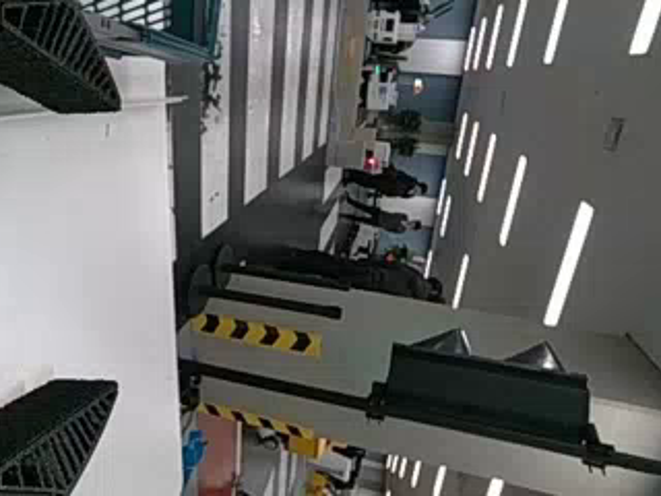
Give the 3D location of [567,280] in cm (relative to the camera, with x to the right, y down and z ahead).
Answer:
(208.2, 28.3, 415.8)

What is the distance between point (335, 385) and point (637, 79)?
317.4 cm

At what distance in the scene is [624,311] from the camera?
10.435ft

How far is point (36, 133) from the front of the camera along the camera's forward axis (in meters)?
0.403

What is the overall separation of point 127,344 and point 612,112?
169.49 inches

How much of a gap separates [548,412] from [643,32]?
3.218 m

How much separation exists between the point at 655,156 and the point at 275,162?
2.773 metres

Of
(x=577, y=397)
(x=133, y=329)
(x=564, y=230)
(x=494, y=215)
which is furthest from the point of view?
(x=494, y=215)

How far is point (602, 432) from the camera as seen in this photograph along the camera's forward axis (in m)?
2.457

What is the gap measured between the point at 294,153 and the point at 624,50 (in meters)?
2.943

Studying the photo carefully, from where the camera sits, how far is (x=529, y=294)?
5094 mm

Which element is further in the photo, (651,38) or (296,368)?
(651,38)

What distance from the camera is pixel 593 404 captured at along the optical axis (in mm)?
2418

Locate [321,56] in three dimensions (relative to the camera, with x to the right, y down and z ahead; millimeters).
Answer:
(-116, -2234, 5214)

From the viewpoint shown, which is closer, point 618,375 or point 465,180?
point 618,375

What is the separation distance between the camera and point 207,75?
7.801 ft

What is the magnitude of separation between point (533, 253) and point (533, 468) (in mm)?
3032

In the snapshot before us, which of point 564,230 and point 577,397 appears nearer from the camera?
point 577,397

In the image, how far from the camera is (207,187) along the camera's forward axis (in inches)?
103.50

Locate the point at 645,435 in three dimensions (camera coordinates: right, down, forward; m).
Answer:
(1.594, 0.953, 2.424)

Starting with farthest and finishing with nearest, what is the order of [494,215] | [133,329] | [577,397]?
[494,215]
[577,397]
[133,329]

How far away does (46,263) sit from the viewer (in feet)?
1.445

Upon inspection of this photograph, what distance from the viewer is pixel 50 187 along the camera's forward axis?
43.2cm
